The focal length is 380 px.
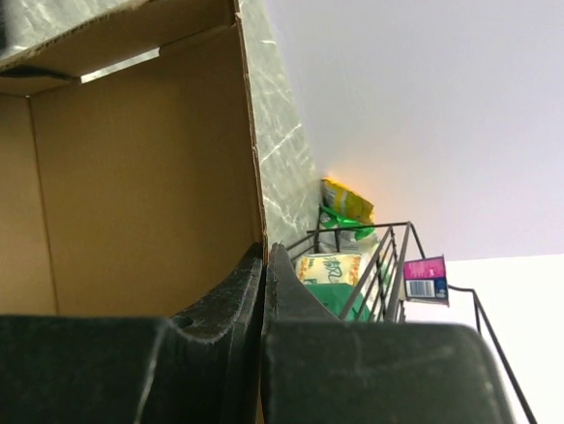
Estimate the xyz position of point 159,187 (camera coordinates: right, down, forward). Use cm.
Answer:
(-5.5, -1.1, 17.0)

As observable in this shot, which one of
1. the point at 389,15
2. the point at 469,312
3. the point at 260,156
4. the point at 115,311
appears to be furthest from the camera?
the point at 469,312

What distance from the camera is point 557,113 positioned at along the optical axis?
23.46 inches

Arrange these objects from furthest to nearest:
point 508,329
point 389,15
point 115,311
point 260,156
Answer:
point 508,329 → point 389,15 → point 260,156 → point 115,311

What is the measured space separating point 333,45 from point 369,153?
21.0 cm

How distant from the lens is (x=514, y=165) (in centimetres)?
66.5

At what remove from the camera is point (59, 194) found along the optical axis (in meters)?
0.191

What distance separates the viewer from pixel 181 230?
0.546 feet

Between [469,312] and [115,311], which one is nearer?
[115,311]

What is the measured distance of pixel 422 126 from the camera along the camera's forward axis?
0.662 metres

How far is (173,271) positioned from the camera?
0.168 meters

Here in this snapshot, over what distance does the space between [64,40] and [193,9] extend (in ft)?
0.164

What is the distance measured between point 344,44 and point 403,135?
191mm

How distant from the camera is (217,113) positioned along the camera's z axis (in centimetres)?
15.5

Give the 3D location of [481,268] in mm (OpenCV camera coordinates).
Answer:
(410, 116, 783)

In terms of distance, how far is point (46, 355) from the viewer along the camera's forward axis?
0.106ft

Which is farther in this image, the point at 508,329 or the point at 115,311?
the point at 508,329

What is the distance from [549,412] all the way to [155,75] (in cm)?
69.2

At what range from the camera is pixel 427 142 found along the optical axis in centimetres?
67.9

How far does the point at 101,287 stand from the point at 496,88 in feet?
2.083

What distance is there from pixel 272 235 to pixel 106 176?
0.335m

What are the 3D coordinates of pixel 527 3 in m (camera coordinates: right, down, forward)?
(0.338, -0.287, 0.515)

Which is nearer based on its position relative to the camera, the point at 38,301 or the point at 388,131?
the point at 38,301
